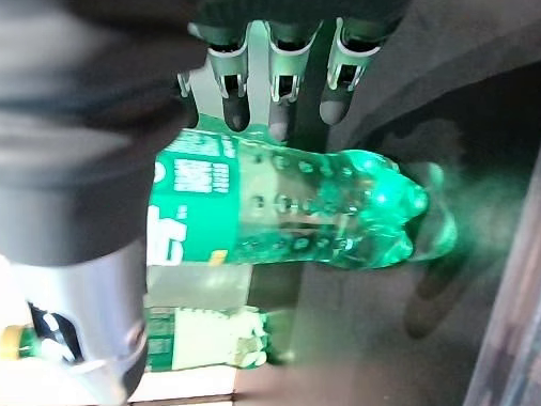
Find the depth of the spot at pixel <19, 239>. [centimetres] 5.9 centimetres
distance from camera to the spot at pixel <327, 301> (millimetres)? 285 millimetres
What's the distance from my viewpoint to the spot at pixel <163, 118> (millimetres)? 59 millimetres
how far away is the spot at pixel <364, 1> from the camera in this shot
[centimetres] 7.8 centimetres
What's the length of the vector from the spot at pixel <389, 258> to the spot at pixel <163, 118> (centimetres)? 14.9 centimetres
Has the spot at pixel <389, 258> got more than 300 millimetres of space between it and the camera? no
